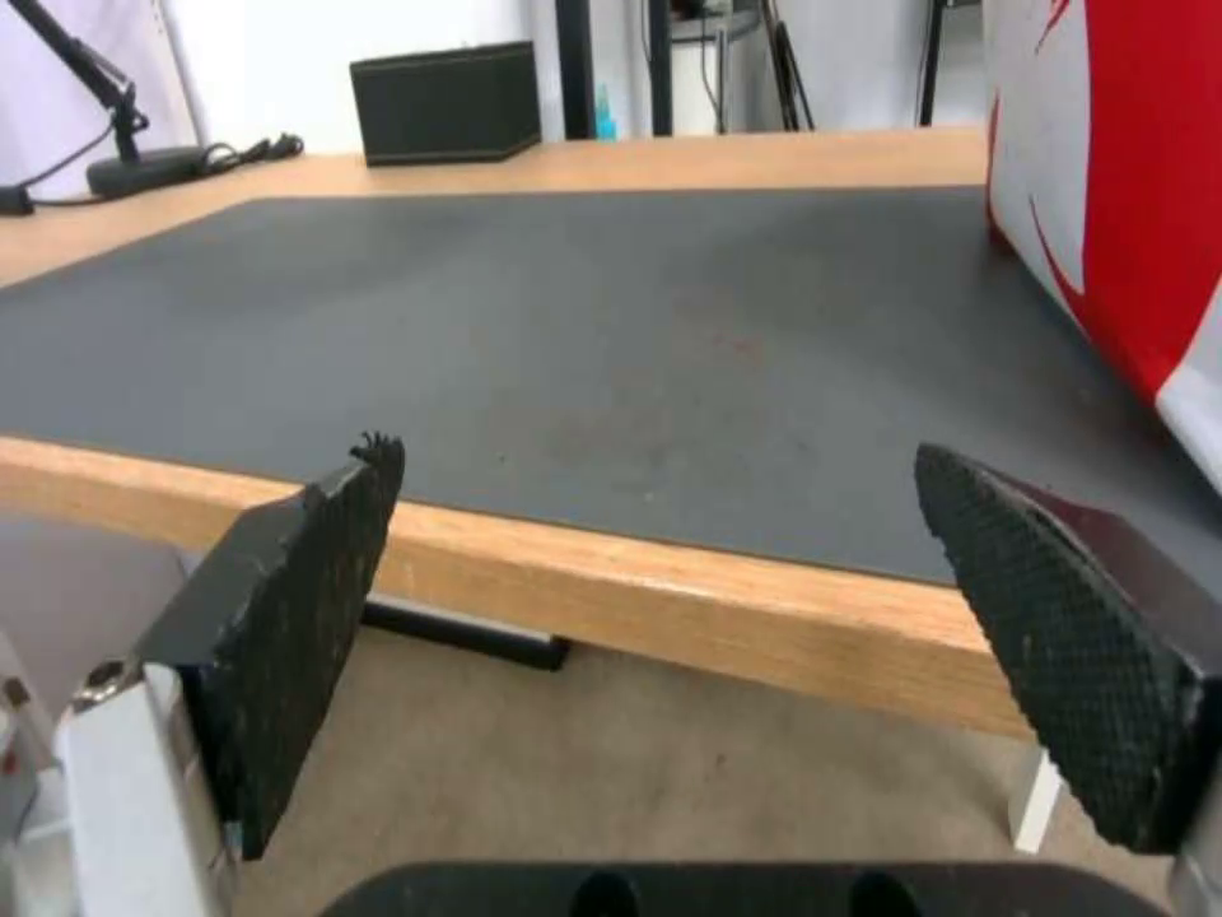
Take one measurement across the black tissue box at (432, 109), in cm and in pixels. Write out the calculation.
Actual size ~ 22.9 cm
Opposite edges: (360, 118), (537, 97)
Apparent size = sqrt((537 - 360)**2 + (118 - 97)**2) = 178 px
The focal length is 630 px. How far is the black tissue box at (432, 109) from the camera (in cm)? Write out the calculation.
Distance = focal length * actual size / apparent size = 630 * 22.9 / 178 = 81.1 cm
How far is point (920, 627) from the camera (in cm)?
20.2
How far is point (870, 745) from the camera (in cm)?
106.4
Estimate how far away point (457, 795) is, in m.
1.089
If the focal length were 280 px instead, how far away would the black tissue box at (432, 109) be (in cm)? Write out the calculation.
Distance = focal length * actual size / apparent size = 280 * 22.9 / 178 = 36.0 cm
